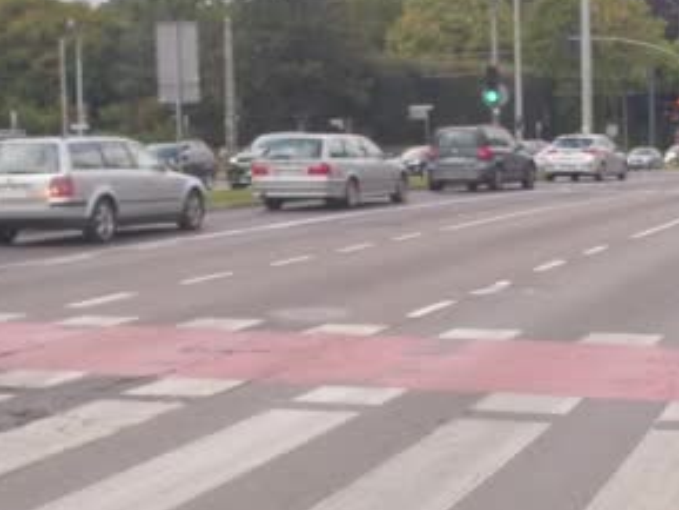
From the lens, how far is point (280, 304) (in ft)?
52.1

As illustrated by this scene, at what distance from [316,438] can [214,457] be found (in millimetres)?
698

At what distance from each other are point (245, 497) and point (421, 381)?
11.7 ft

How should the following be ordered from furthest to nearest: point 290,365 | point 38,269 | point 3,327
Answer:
point 38,269
point 3,327
point 290,365

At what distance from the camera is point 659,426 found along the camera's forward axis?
9407 mm

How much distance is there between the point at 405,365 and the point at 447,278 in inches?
262

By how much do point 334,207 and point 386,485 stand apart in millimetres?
27493

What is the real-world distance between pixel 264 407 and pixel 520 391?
64.1 inches

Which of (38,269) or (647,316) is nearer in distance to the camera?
(647,316)

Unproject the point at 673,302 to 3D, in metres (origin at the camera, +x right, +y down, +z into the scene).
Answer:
(3.07, 0.43, 15.92)

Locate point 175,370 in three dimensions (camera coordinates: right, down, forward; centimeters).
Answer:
(-108, 76, 1160)

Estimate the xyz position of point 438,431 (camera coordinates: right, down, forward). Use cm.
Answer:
(53, 94, 930)

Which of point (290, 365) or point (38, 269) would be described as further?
point (38, 269)

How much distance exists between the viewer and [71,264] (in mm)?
21114

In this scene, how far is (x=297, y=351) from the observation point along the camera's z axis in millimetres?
12569

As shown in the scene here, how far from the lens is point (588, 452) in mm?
8628

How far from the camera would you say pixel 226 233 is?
2699 cm

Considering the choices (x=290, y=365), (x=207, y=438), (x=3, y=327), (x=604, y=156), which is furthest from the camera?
(x=604, y=156)

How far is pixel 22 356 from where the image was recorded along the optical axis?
12.5 metres

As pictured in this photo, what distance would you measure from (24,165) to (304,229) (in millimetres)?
4670

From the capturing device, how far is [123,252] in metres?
23.2

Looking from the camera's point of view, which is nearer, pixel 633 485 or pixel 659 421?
pixel 633 485

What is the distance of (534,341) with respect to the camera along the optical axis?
13.0 metres
